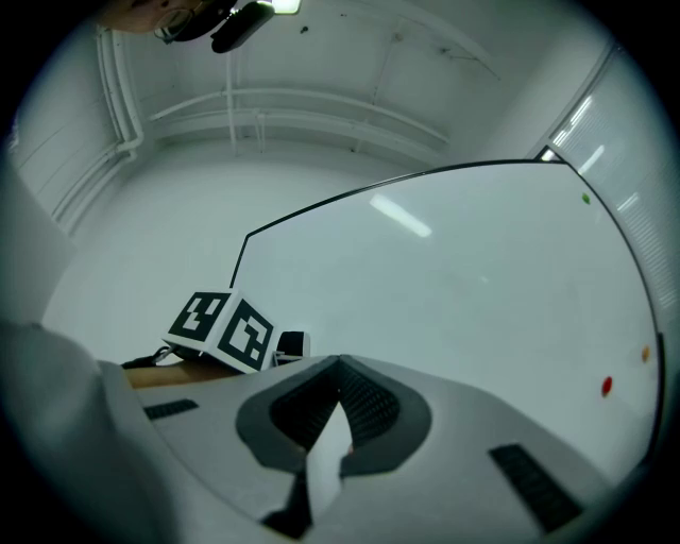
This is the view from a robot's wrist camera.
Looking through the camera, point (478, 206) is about 257 mm away.
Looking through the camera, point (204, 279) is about 771 mm away.
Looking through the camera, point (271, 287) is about 381 mm away.
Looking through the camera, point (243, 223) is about 971 mm away.
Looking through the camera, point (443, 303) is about 223 mm away.
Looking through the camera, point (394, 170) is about 1848 mm away.
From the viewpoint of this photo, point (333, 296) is 304 mm away.
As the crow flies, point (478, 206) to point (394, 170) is 2046 mm.
